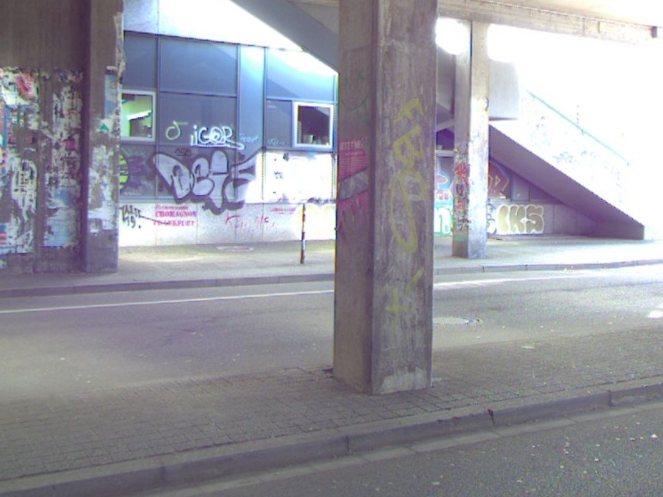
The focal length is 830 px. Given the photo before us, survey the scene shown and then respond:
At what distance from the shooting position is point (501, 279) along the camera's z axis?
480 inches

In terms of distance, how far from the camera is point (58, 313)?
8947 millimetres

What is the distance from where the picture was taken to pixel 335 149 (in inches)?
219

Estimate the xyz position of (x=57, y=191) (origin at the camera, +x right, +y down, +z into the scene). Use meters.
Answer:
(-4.03, -0.83, 12.38)

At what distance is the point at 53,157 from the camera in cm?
1230

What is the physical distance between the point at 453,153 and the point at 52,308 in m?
9.01

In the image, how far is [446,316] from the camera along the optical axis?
8714 millimetres

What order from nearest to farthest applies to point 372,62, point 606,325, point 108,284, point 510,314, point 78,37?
point 372,62
point 606,325
point 510,314
point 108,284
point 78,37

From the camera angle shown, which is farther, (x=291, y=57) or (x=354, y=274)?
(x=291, y=57)

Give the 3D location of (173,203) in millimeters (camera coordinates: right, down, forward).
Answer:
(-3180, -897, 16842)

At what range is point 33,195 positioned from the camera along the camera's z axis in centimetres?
1223

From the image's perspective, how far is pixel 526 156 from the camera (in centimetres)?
1969

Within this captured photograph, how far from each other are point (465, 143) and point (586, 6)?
4.10 m

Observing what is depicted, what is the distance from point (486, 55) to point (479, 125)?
1736 mm

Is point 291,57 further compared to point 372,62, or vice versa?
point 291,57

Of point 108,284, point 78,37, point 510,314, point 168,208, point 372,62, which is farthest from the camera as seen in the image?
point 168,208

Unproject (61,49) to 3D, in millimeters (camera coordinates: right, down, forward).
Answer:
(-3973, -2826, 12182)

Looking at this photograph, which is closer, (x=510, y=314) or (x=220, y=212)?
(x=510, y=314)

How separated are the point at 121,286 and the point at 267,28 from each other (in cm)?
801

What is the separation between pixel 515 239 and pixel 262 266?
7.51m

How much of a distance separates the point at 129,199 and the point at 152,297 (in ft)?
21.8

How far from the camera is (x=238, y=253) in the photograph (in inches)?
585

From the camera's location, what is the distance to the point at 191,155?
16874 millimetres
